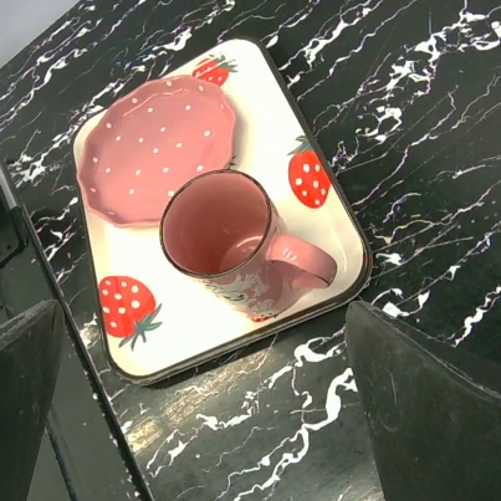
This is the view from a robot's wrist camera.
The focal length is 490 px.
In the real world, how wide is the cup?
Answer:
Looks like 7.1 centimetres.
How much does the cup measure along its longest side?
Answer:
I make the cup about 13.7 centimetres.
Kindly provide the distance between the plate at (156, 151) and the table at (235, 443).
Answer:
Best guess: 32.2 centimetres.
